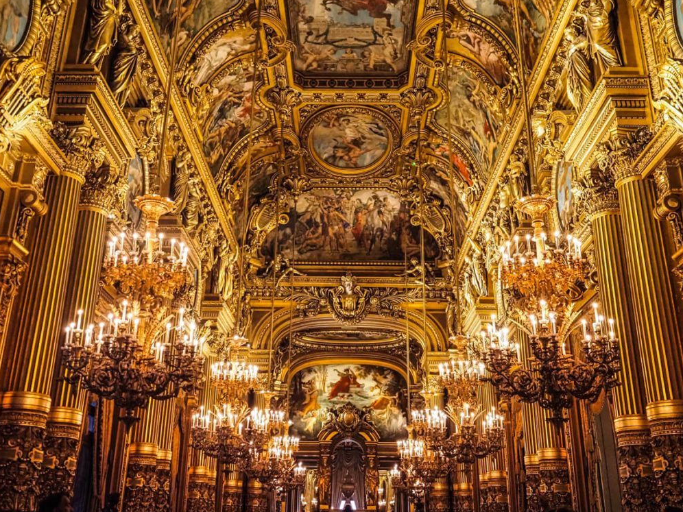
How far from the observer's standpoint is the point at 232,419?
1192 centimetres

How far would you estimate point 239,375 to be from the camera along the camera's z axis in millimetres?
12450

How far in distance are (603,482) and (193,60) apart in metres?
10.4

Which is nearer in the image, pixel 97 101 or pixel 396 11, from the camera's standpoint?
pixel 97 101

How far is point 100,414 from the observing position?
10132 mm

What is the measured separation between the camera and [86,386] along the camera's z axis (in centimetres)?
648

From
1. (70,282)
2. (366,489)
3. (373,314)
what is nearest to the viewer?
(70,282)

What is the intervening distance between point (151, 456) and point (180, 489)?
288 cm

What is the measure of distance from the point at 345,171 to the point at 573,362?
14.9m

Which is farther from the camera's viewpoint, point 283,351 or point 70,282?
point 283,351

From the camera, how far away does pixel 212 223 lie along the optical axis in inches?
658

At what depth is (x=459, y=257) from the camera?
20793 mm

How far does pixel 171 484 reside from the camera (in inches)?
545

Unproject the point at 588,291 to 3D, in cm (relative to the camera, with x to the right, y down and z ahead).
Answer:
(373, 54, 1040)

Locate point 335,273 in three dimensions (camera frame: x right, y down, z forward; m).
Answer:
(-0.19, 0.57, 23.09)

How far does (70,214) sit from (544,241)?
556 cm

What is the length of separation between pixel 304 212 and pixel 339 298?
10.0ft

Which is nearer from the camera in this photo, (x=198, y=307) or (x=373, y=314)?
(x=198, y=307)

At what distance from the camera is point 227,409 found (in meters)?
11.8

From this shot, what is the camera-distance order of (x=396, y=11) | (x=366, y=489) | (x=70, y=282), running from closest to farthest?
(x=70, y=282)
(x=396, y=11)
(x=366, y=489)

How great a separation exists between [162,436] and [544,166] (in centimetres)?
854

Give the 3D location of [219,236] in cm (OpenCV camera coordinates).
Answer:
(-315, -49, 1774)

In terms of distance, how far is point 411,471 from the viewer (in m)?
16.1
